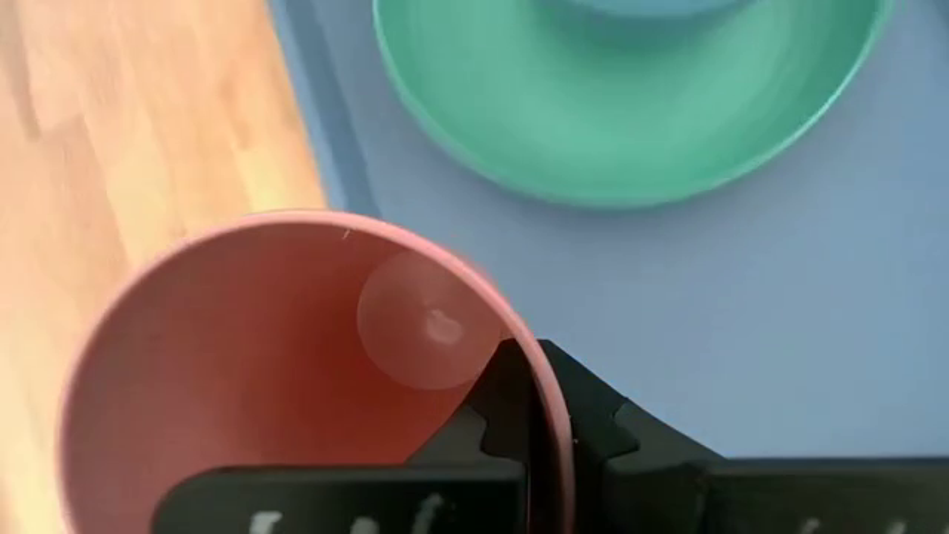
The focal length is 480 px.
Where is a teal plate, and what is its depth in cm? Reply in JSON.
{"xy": [604, 123], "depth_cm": 24.5}
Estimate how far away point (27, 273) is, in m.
0.30
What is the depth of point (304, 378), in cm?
13.7
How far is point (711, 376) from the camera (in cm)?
23.5
